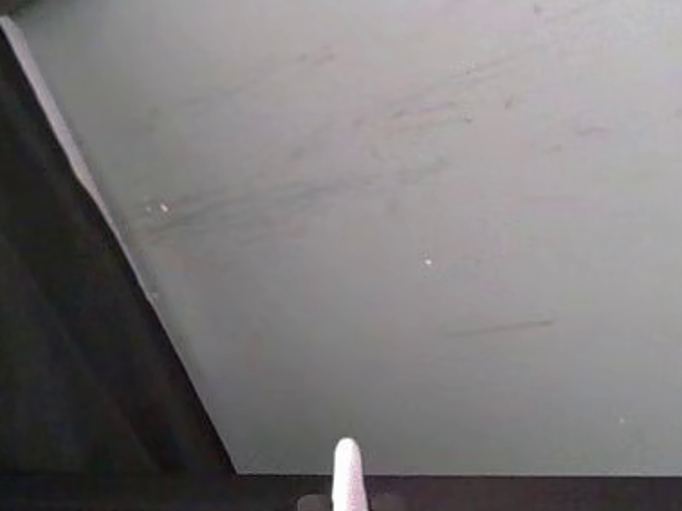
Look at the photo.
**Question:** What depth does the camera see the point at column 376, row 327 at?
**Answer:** 836 mm

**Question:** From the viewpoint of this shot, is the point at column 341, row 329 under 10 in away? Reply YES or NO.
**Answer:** NO

